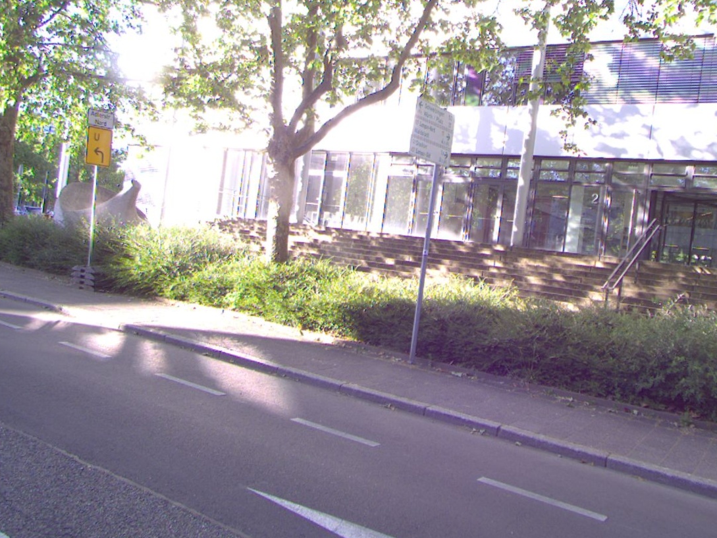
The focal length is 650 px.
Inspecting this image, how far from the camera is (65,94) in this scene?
67.5 ft

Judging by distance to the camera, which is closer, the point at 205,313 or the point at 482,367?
the point at 482,367

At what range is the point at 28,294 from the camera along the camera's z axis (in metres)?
12.4

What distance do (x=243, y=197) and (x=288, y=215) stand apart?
1551 centimetres

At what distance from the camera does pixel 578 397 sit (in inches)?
312

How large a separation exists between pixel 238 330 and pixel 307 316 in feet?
3.65

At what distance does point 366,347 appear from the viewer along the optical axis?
993 centimetres

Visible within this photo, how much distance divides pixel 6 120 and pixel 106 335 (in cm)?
1096

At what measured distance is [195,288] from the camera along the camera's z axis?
1228 cm

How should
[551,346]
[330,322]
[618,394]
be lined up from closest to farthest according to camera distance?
1. [618,394]
2. [551,346]
3. [330,322]

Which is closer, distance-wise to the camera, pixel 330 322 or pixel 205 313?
pixel 330 322

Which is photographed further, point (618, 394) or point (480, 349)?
point (480, 349)

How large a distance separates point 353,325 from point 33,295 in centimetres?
623

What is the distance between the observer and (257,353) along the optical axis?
9.02 m

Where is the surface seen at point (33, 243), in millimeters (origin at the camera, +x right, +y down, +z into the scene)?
(-7402, -555, 15618)

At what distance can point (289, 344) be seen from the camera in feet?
32.7

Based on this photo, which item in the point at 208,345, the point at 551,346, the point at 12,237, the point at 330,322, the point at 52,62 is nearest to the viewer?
the point at 551,346

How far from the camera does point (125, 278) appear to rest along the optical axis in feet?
43.2

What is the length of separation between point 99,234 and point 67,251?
848mm

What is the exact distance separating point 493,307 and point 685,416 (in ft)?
11.7

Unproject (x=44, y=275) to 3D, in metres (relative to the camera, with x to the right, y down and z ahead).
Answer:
(-7.00, 0.14, 15.29)

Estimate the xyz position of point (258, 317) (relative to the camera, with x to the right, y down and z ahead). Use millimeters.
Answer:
(-1695, 811, 11410)

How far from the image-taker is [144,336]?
9.84 meters
